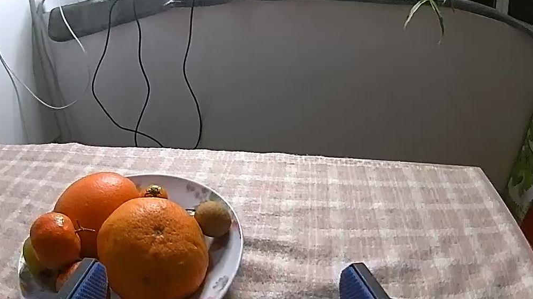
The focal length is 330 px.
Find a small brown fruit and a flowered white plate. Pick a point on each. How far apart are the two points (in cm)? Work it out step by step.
Small brown fruit: at (214, 218), depth ≈ 23.1 cm
Flowered white plate: at (227, 266), depth ≈ 21.3 cm
Difference across the image ≈ 3.2 cm
Depth difference = 23.1 - 21.3 = 1.8 cm
Total distance = √(difference across the image² + depth difference²) = √(3.2² + 1.8²) = 3.7 cm
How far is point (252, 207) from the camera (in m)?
0.31
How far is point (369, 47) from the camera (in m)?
0.53
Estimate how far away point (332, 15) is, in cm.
51.5
